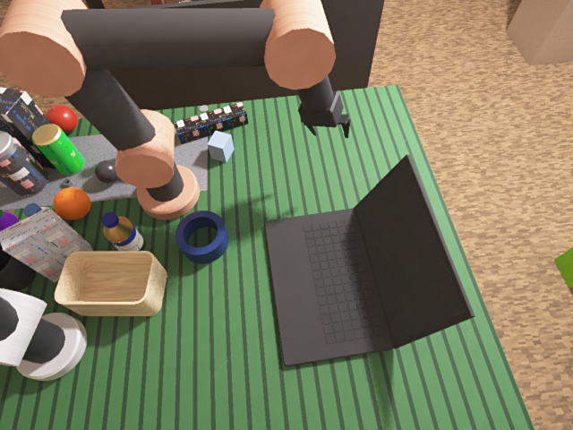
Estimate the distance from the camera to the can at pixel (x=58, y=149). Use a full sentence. Relative to the camera, the can at pixel (x=58, y=149) sits at a depth of 0.887 m.
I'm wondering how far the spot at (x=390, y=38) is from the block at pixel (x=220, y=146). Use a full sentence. A straight line from the block at pixel (x=220, y=146) to the spot at (x=390, y=38) would be 2.046 m long.
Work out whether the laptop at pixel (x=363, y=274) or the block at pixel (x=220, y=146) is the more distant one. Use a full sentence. Comparing how far the laptop at pixel (x=363, y=274) and the block at pixel (x=220, y=146) are from the camera, the farther is the block.
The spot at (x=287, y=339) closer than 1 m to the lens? yes
